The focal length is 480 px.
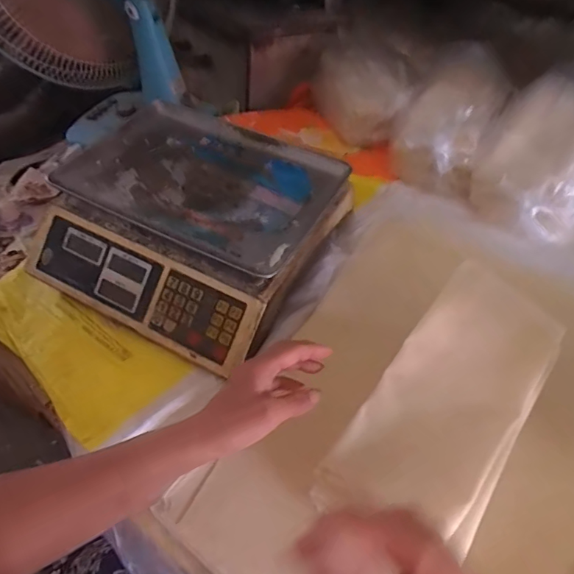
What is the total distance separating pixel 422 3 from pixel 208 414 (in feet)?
3.96

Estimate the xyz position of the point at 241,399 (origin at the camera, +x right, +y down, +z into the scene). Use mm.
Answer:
(-36, 90, 380)

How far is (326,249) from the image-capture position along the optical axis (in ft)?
2.11

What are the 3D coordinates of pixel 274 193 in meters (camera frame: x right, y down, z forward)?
(-0.016, -0.119, 0.608)

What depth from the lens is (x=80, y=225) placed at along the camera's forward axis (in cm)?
60.1

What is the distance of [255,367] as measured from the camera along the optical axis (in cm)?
39.2

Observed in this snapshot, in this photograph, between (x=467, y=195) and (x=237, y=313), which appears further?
(x=467, y=195)

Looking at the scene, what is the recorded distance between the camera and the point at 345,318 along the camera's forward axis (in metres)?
0.57

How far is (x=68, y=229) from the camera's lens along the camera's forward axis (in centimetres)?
60.0

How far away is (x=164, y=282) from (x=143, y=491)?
25.0 centimetres

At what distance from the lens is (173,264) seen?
560 millimetres

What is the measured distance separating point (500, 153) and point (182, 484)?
23.90 inches

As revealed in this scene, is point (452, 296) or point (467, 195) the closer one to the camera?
point (452, 296)

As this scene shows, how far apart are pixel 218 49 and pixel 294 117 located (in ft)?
0.85

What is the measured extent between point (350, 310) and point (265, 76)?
1.934ft

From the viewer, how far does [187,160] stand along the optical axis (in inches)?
25.89

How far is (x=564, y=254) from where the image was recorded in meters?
0.65

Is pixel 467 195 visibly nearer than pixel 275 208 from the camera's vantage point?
No

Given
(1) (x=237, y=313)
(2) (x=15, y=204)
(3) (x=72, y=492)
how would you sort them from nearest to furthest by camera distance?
(3) (x=72, y=492)
(1) (x=237, y=313)
(2) (x=15, y=204)

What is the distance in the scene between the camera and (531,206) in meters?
0.63

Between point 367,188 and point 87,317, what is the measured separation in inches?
16.99

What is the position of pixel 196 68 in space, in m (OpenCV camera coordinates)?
(-0.190, -0.463, 1.004)

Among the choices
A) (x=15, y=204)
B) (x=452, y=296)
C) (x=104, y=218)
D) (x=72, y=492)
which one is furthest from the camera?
(x=15, y=204)
